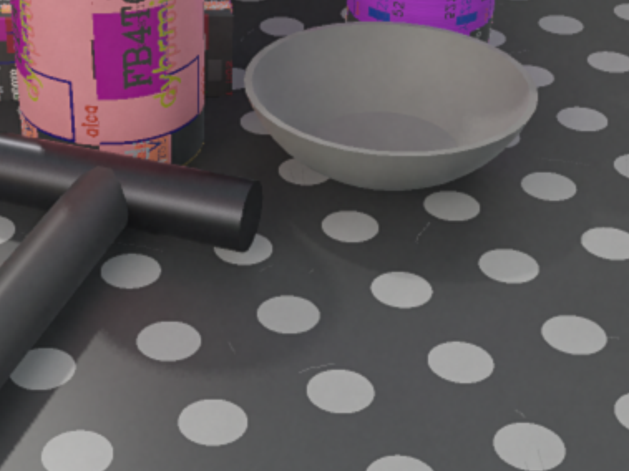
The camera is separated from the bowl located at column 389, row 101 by 23 inches.
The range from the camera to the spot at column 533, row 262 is 19 inches.
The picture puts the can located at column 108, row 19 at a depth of 19 inches.
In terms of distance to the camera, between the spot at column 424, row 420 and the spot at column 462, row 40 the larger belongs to the spot at column 462, row 40.
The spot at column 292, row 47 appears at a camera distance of 22 inches.
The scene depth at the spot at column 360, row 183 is 20 inches.
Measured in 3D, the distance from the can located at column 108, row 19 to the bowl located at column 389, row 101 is 6 inches.
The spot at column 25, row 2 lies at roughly 19 inches from the camera.
